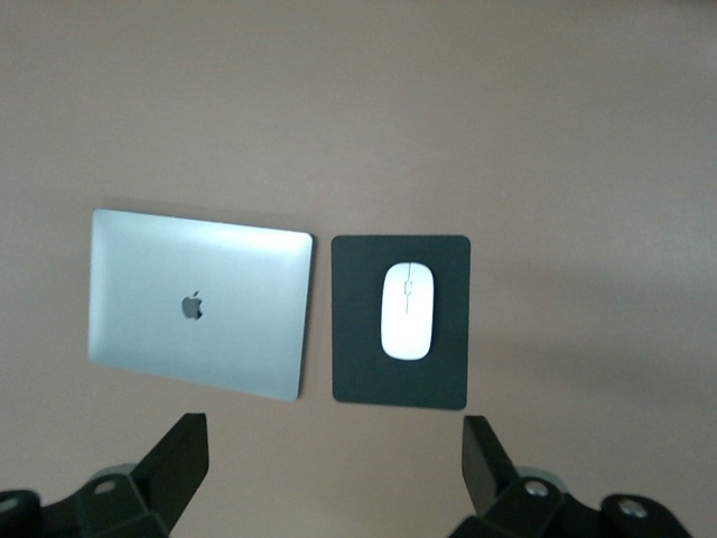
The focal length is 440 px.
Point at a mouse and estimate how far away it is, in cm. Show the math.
Location: (407, 305)
Opposite edges: (405, 359), (409, 262)
Size in pixels = sqrt((409 - 405)^2 + (359 - 262)^2) = 97 px
Physical size: about 11.3 cm
Distance = focal length * physical size / size in pixels = 440 * 11.3 / 97 = 51.3 cm
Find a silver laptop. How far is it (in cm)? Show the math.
Location: (197, 302)
Opposite edges: (187, 380), (205, 222)
Size in pixels = sqrt((205 - 187)^2 + (380 - 222)^2) = 159 px
Physical size: about 21.0 cm
Distance = focal length * physical size / size in pixels = 440 * 21.0 / 159 = 58.1 cm
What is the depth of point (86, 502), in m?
0.098
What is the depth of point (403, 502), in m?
0.542
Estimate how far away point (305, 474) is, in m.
0.562
